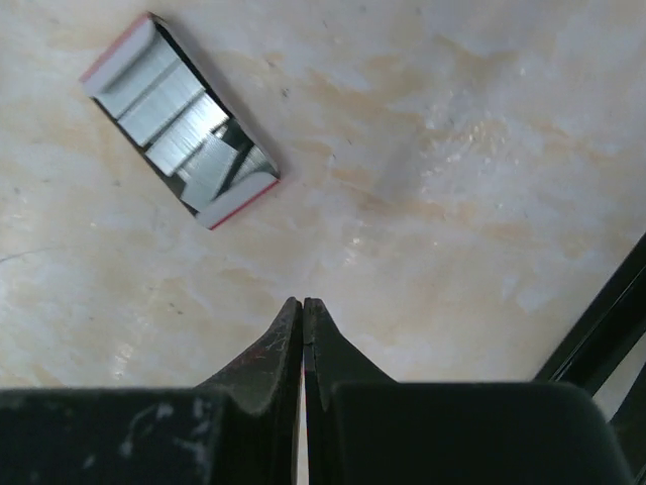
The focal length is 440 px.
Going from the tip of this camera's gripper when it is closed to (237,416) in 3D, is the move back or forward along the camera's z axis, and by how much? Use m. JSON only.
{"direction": "back", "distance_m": 0.109}

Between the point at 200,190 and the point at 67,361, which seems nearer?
the point at 200,190

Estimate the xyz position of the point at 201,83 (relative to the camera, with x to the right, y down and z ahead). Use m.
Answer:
(-0.044, -0.057, 0.156)

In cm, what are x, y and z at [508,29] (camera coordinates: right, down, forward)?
(6.1, -7.0, 14.4)

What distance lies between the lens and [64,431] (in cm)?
3.1

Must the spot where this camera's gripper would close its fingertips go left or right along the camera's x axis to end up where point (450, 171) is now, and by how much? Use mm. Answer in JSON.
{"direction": "right", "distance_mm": 55}

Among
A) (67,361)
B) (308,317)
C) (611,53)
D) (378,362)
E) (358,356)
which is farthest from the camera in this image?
(67,361)

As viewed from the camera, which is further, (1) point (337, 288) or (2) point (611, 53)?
(1) point (337, 288)

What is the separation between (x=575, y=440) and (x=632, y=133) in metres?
0.161

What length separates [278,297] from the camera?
20.4cm

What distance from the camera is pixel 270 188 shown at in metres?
0.178

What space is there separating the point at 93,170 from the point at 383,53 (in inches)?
5.07

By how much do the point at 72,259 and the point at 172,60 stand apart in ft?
0.373

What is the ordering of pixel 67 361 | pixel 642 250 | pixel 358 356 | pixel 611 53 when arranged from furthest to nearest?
1. pixel 67 361
2. pixel 642 250
3. pixel 611 53
4. pixel 358 356

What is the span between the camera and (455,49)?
5.84 inches

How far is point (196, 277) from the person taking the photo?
20.4cm

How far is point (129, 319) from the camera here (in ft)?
0.727

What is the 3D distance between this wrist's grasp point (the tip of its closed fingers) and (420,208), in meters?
0.063

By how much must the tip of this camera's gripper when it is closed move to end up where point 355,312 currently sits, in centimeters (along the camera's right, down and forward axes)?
(2.1, 1.1, 5.4)

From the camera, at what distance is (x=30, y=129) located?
18.0 cm

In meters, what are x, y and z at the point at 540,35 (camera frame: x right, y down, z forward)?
(0.072, -0.068, 0.144)

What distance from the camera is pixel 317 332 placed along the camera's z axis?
107 millimetres

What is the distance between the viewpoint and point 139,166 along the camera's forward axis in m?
0.182

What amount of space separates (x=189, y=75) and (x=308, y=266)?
90 millimetres

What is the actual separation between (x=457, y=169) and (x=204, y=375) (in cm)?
16.6

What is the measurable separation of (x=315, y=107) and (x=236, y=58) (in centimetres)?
3.3

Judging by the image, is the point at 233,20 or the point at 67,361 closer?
the point at 233,20
